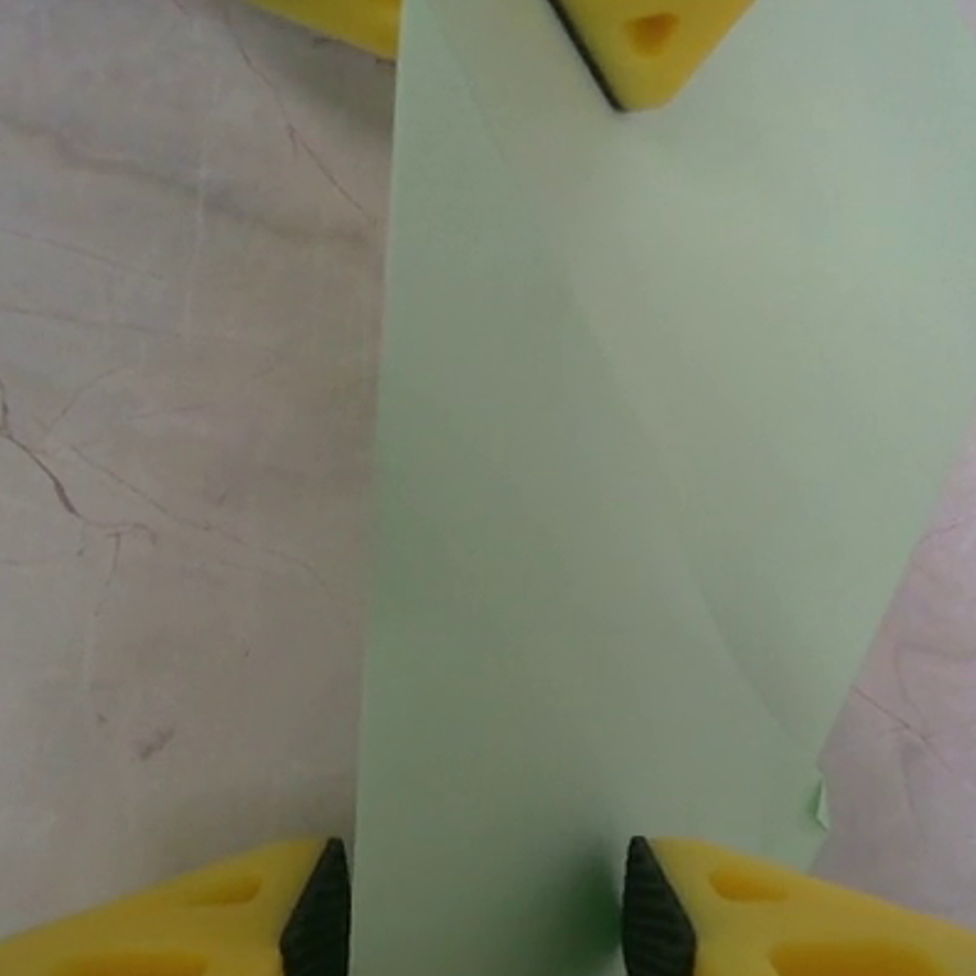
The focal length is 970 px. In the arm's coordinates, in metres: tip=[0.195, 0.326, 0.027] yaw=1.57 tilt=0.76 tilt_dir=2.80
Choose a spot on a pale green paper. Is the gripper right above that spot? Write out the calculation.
Pale green paper: at (694, 330)
Going straight down, the gripper lands at: (477, 885)
Gap right in the picture ≈ 0.032 m
Gap up in the picture ≈ 0.067 m
Picture right, in the arm's axes = (cos(yaw), sin(yaw)) = (cos(1.57), sin(1.57)) = (0.001, 1.000)
Picture up, in the arm's axes = (-sin(yaw), cos(yaw)) = (-1.000, 0.001)
Move = gap right × picture right + gap up × picture up = 0.032 × (0.001, 1.000) + 0.067 × (-1.000, 0.001) = (-0.067, 0.032) m
Goal = tip + move = (0.195, 0.326) + (-0.067, 0.032) = (0.128, 0.358) m
Length of the move = √((-0.067)² + 0.032²) = 0.074 m
Lined up (within 0.02 m)? 0.074 ≥ 0.02, so no
